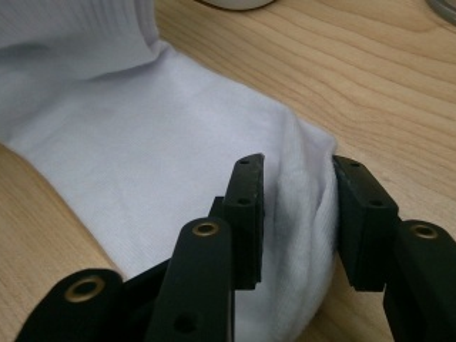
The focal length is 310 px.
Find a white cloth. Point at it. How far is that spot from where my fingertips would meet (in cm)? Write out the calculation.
Where the fingertips would meet: at (296, 188), depth ≈ 11.2 cm
White cloth: at (134, 127), depth ≈ 12.4 cm
Forward = object depth − fingertip depth = 12.4 − 11.2 = 1.2 cm
Right of the fingertips ≈ -6.4 cm
Down from the fingertips ≈ -2.4 cm
Total distance = √(forward² + right² + down²) = √(1.2² + (-6.4)² + (-2.4)²) = 6.9 cm
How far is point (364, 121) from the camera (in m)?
0.128
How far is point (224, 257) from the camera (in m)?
0.058
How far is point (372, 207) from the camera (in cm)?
6.9
